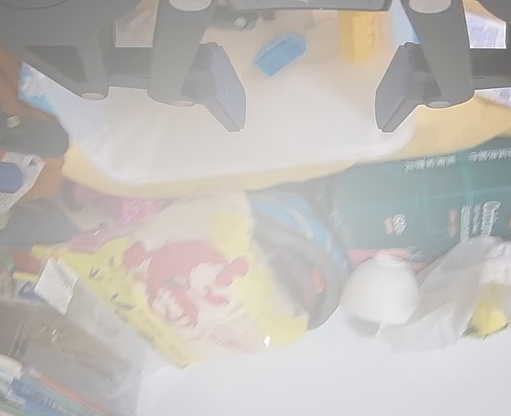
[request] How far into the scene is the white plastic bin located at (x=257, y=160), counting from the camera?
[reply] 12.0 inches.
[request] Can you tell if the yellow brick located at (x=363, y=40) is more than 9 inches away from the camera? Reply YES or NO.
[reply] YES.
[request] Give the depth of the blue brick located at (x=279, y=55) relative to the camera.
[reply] 13.9 inches.
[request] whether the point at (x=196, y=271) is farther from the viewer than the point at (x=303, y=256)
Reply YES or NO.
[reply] NO.
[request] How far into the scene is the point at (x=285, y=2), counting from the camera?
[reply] 2.4 inches.
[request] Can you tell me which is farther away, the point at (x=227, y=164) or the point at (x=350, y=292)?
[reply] The point at (x=350, y=292).
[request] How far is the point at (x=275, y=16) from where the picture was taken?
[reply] 13.1 inches.
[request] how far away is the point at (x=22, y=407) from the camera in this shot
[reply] 13.2 inches.
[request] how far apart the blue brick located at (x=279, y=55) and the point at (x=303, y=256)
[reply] 8.5 inches.
